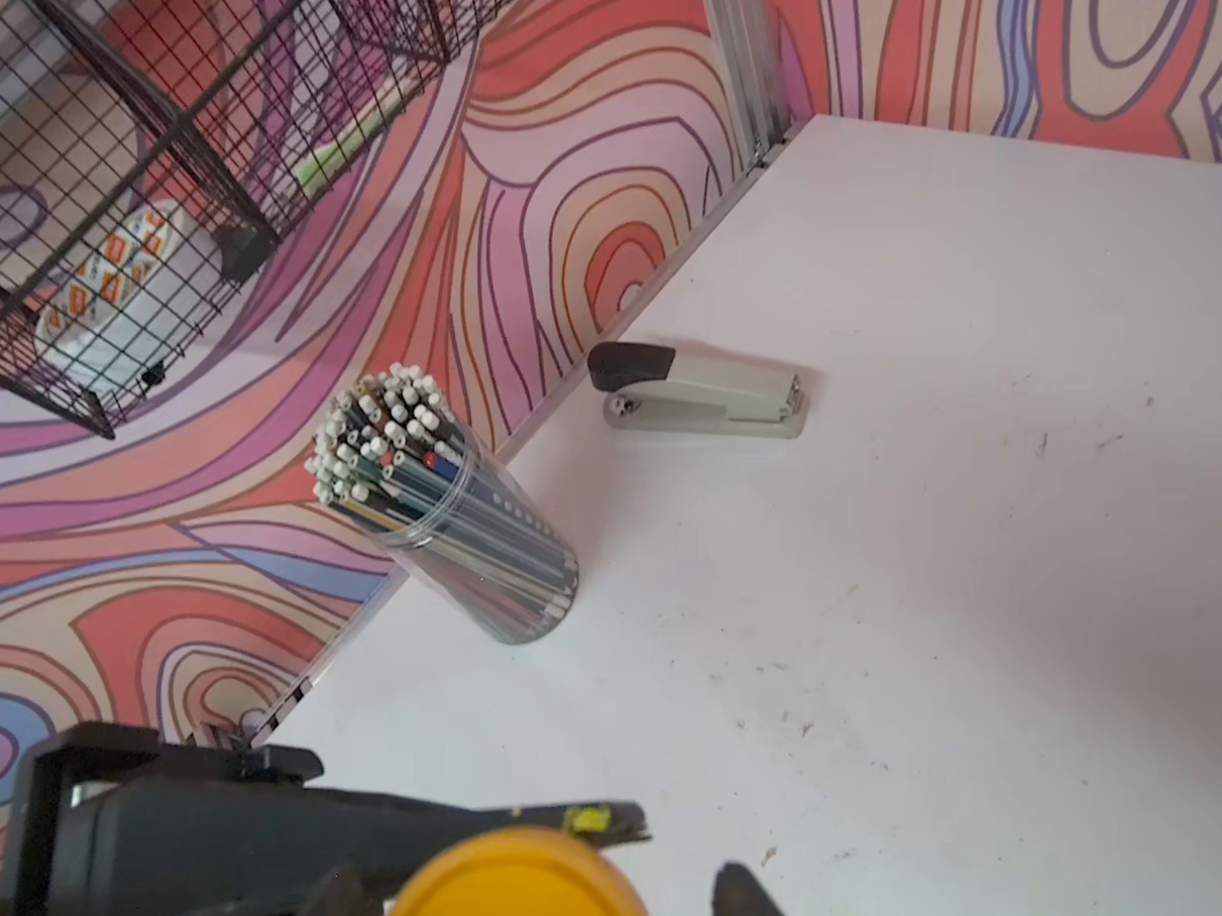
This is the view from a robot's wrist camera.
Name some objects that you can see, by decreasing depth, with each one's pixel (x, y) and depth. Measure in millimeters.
1. gray stapler: [646, 386], 484 mm
2. clear cup: [480, 542], 407 mm

